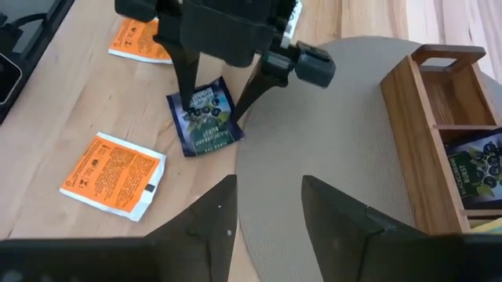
Aligning the TCP with the dark blue tea packet at [208, 129] requires a shift to the left.
Ignoring sideways offset, the wooden tray at [440, 106] is ahead of the fingertips along the gripper's axis by 19.2 cm.
Taken left-right from the claw, the dark Blackcurrant Burst packet at [474, 153] is located 19.8 cm right.
The dark Blackcurrant Burst packet at [474, 153] lies ahead of the gripper tips, along the gripper axis, by 11.9 cm.
The forward offset of the dark blue tea packet at [208, 129] from the gripper's fingertips along the approach axis is 15.2 cm.
To be in line with the wooden tray at [440, 106], the fingertips should slide 21.0 cm right.
